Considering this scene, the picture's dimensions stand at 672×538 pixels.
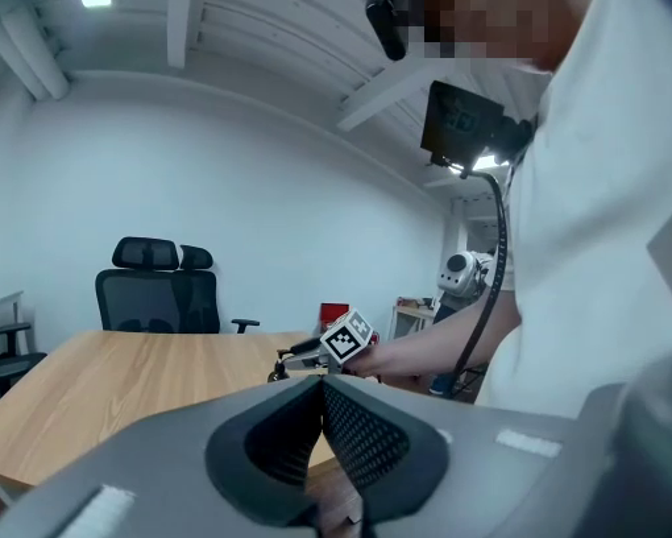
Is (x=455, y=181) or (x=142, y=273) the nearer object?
(x=142, y=273)

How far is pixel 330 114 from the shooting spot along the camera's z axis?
60.84 inches

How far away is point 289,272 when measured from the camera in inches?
62.40

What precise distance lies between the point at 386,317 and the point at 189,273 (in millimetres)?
2104

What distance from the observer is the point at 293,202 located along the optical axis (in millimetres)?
1537

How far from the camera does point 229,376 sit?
0.496 meters

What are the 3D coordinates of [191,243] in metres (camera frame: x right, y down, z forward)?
(-0.952, -0.183, 1.145)

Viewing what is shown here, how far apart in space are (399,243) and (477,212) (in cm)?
188.2

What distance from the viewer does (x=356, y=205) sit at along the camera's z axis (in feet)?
6.265

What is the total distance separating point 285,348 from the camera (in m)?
0.757

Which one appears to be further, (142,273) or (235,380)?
(142,273)

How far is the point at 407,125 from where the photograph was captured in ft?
5.566

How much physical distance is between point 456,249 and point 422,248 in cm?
79.2

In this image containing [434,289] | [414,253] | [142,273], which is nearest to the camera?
[142,273]

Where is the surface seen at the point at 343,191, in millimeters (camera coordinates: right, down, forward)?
(69, -719, 1804)

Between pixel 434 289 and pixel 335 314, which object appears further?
pixel 434 289

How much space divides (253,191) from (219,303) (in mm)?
850

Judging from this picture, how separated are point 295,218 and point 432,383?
71.94 inches

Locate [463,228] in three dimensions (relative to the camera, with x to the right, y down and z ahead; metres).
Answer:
(2.150, -0.703, 3.063)

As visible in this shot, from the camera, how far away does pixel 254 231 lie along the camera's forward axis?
1392 millimetres

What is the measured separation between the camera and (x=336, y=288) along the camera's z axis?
188.2cm

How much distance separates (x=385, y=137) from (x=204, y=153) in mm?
1763

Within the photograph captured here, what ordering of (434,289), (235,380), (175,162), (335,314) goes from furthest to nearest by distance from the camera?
1. (434,289)
2. (335,314)
3. (175,162)
4. (235,380)
